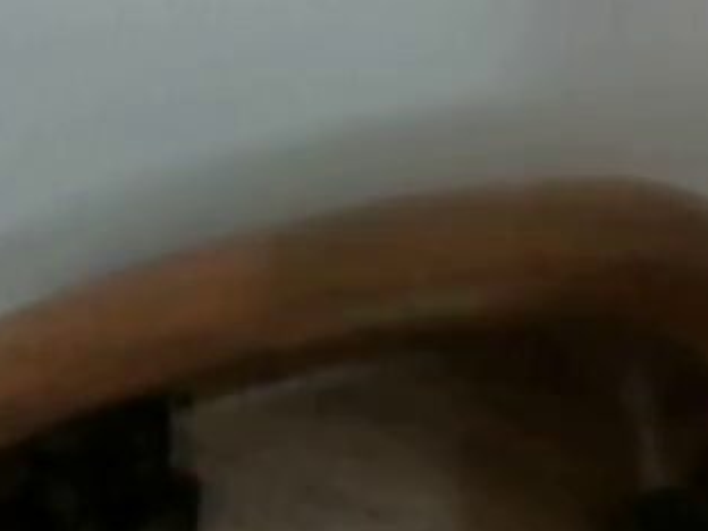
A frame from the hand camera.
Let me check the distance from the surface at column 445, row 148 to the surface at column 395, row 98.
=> Around 0.7 centimetres.
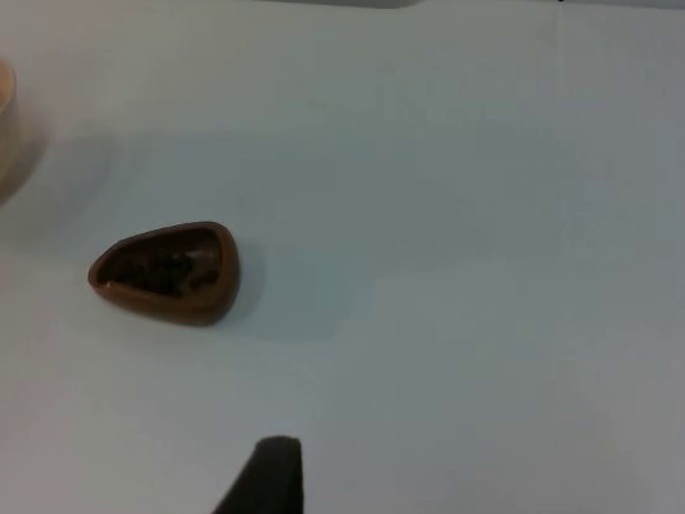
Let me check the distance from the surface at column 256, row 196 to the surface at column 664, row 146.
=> Around 30.9 centimetres.
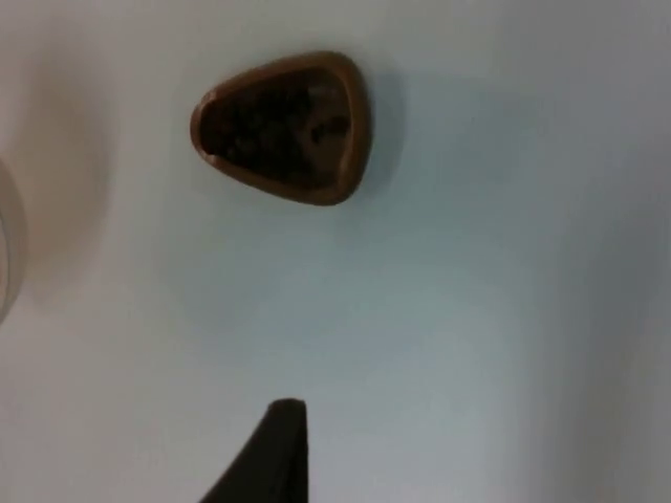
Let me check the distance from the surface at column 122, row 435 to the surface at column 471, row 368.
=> Around 20.5 centimetres.
